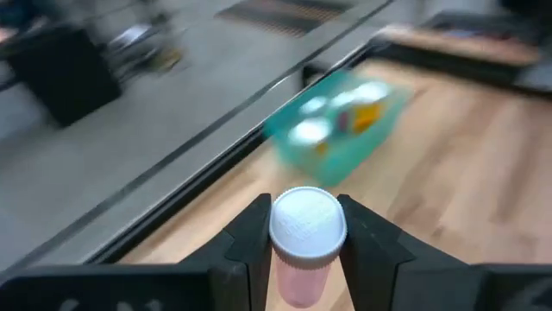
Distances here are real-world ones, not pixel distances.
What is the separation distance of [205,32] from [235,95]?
1.41 m

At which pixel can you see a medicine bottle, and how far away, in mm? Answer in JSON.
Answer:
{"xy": [304, 246], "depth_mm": 84}

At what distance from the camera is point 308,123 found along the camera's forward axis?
0.38 meters

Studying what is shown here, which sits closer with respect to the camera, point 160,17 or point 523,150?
point 523,150

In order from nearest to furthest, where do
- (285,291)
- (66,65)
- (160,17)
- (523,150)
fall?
(285,291) → (523,150) → (66,65) → (160,17)

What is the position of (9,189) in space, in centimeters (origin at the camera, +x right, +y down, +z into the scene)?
(-164.2, 19.1, 168.5)

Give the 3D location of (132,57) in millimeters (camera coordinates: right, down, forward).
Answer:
(-1440, -991, 2732)

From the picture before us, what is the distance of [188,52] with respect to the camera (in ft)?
9.09

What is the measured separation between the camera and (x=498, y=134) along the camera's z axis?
0.41 m

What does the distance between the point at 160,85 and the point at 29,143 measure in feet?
3.35

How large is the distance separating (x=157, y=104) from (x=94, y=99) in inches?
19.63

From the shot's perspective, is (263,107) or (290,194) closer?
(290,194)

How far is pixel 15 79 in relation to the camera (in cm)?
177.1

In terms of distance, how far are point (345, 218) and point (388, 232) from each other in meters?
0.02

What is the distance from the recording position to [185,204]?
385 mm

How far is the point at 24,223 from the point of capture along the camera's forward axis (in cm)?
148.2

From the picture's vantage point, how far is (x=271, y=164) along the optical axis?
0.42 metres

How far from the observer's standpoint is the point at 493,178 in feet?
1.18
